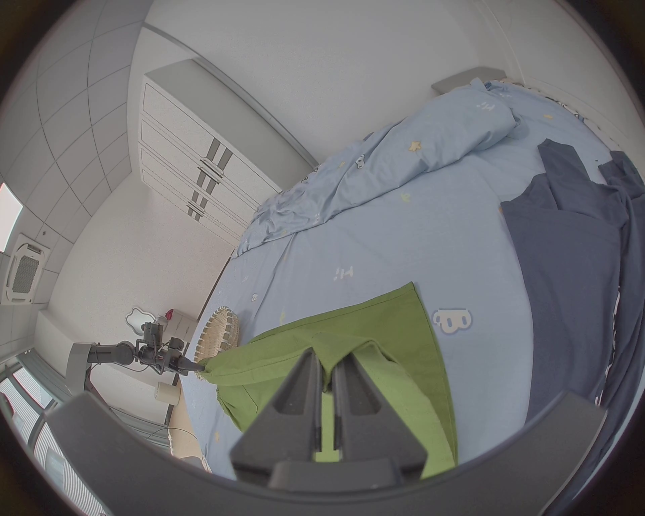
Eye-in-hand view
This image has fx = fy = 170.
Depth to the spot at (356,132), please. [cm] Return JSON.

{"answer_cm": 118.7}

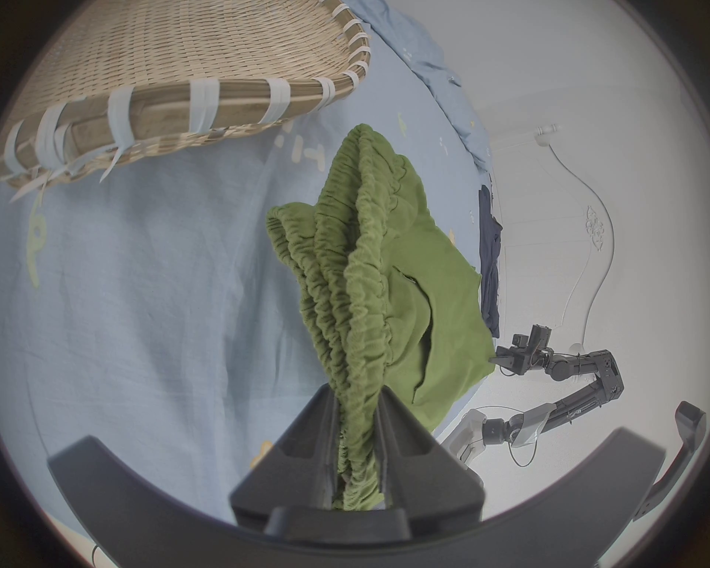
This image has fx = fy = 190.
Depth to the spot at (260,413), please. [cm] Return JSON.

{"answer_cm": 10.7}

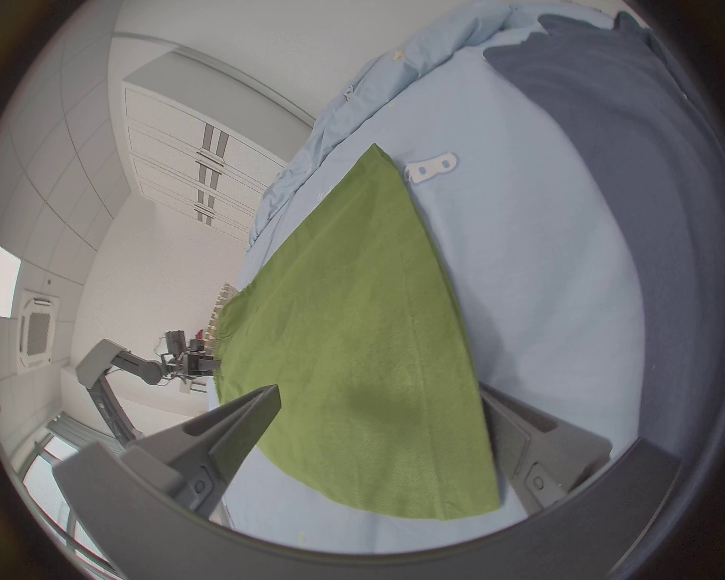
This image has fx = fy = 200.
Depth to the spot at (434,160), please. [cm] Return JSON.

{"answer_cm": 13.9}

